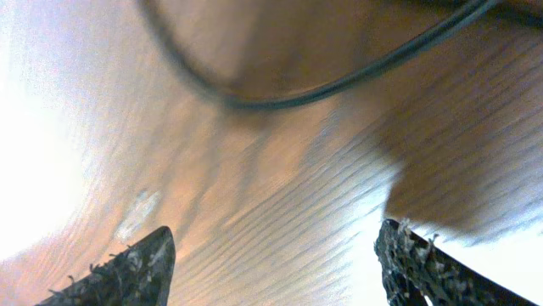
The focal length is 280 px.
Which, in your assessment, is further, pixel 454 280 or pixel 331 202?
pixel 331 202

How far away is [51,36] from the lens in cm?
18.4

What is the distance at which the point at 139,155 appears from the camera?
173 millimetres

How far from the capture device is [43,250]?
340 millimetres

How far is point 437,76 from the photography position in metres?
0.082

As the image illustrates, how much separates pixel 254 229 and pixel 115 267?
7.8cm

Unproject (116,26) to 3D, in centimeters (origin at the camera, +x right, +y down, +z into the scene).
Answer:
(-8.2, -6.7, 14.7)

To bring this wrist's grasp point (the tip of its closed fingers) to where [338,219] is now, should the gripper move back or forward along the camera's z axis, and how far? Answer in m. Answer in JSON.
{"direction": "forward", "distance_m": 0.018}

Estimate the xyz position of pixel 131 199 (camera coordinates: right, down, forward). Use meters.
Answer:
(-0.098, 0.034, 0.194)

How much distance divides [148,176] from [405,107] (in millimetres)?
151

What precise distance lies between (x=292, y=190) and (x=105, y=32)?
136 millimetres

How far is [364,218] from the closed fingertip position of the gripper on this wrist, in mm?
41

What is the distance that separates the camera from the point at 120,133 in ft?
0.577

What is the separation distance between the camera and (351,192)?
107 millimetres

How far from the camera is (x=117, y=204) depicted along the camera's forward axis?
0.677 feet

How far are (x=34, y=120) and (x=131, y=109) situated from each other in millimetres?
145

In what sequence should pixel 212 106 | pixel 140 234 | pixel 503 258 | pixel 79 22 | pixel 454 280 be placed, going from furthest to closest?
pixel 140 234
pixel 79 22
pixel 212 106
pixel 503 258
pixel 454 280

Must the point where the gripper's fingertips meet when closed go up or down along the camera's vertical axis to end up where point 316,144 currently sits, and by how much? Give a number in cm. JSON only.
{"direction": "up", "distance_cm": 3.8}

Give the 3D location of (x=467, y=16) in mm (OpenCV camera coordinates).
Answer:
(54, -37, 74)

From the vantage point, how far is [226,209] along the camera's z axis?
147mm

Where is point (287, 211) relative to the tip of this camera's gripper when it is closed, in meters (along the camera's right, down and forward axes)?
(0.009, -0.008, 0.031)

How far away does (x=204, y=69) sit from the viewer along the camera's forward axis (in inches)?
4.94

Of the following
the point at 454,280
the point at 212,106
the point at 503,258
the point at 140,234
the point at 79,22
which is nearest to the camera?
the point at 454,280

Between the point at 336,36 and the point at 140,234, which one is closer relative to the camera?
the point at 336,36

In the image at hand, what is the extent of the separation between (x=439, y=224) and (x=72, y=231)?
1.034 ft

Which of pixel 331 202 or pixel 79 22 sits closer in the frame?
pixel 331 202

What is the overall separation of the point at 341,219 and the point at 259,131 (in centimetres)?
5.1
